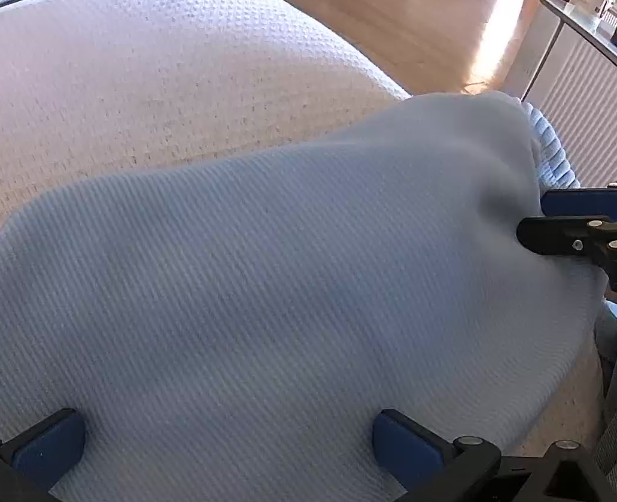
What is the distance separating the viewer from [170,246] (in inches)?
5.18

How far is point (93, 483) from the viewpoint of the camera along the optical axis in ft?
0.365

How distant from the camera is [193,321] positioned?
128 mm

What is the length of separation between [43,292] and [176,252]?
43 mm

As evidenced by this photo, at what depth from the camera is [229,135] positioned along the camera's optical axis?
8.60 inches

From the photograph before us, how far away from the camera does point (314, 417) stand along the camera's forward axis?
0.432 ft

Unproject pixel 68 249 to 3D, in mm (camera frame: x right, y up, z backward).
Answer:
(-72, 2, -121)

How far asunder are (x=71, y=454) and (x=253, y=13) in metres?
0.317

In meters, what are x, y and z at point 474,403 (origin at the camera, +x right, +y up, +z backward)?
(0.064, -0.054, -0.152)

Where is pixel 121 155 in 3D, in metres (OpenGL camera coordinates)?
(-0.087, 0.047, -0.196)

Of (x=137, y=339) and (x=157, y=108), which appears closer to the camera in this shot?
(x=137, y=339)

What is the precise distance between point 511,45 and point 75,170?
2.147m

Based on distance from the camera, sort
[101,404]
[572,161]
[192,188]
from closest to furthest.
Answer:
1. [101,404]
2. [192,188]
3. [572,161]

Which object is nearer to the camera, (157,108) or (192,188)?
(192,188)

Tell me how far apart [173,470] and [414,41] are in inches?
63.55

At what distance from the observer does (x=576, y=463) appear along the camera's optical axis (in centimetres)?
7.6

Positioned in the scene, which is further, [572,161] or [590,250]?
[572,161]

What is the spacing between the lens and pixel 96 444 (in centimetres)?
11.6

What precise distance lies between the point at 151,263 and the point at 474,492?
10.7 centimetres

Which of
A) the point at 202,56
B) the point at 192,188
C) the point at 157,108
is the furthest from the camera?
the point at 202,56

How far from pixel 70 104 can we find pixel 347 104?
0.520ft

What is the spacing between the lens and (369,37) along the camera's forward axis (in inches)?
53.92

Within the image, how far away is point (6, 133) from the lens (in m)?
0.190
